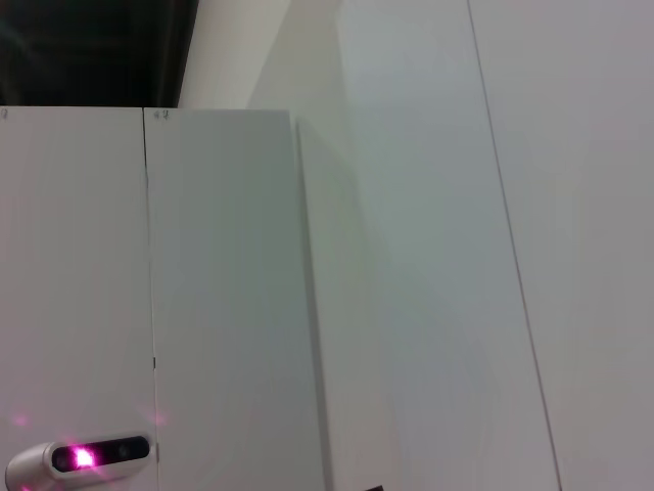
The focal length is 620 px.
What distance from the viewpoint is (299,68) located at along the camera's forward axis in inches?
56.82

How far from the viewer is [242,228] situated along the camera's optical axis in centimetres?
150.4

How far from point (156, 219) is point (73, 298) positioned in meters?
0.253

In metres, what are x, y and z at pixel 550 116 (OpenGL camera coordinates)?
(0.227, 0.139, -0.655)

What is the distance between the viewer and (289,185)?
155.3 cm

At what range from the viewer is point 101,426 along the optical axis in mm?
1333

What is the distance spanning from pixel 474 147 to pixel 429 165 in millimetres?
112

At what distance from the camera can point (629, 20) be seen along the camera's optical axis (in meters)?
0.554

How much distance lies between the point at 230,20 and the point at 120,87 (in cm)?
192.3

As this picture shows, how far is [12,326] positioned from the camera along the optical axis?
1.335m

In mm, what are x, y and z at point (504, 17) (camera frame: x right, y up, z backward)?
(195, 263, -714)

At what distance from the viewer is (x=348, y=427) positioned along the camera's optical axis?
1264 millimetres

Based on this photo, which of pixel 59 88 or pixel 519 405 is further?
pixel 59 88

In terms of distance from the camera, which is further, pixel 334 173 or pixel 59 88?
pixel 59 88

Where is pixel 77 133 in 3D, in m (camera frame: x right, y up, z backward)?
(-0.605, 0.269, -1.470)

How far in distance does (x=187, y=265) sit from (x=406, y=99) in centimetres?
73.0

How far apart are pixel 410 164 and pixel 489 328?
0.296m

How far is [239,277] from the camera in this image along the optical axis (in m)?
1.473

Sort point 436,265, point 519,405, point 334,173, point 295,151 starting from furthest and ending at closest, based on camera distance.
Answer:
point 295,151 → point 334,173 → point 436,265 → point 519,405

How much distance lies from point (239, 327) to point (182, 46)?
204.0 centimetres

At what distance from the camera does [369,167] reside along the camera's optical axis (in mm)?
1095

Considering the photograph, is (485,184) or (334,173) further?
(334,173)

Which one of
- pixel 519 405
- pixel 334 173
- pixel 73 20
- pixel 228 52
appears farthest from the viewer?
pixel 73 20
